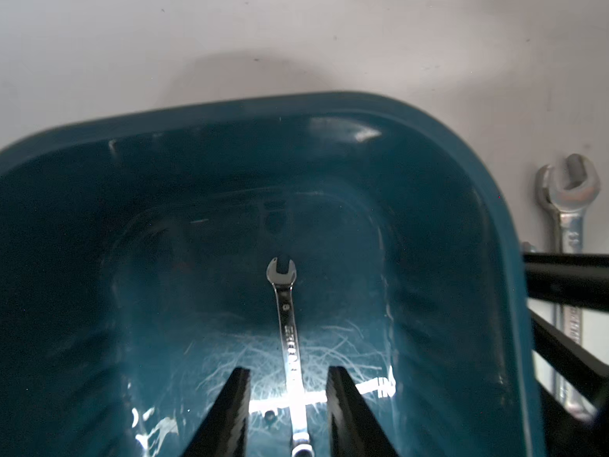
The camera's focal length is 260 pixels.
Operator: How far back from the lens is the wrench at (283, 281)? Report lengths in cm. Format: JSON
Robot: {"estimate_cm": 12.9}
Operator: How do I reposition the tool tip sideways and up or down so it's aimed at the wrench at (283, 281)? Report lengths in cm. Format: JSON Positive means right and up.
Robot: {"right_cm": -0.4, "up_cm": 0.8}
